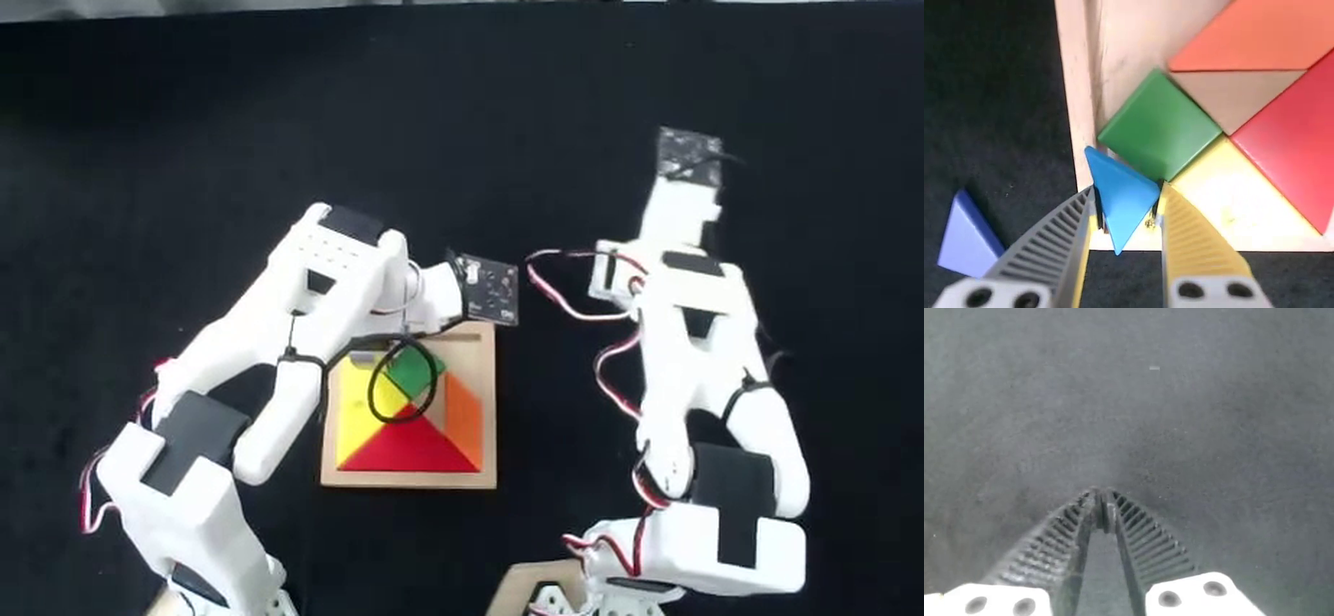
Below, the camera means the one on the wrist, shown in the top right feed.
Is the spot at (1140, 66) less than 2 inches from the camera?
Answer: no
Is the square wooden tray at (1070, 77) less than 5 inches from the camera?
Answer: yes
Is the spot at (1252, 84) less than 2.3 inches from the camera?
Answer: no
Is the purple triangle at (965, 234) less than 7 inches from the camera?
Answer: yes
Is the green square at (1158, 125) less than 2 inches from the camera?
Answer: no
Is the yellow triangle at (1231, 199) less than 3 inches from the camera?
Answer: no
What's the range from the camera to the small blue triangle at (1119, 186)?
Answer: roughly 4.4 inches
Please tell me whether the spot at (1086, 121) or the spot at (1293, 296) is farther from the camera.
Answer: the spot at (1293, 296)
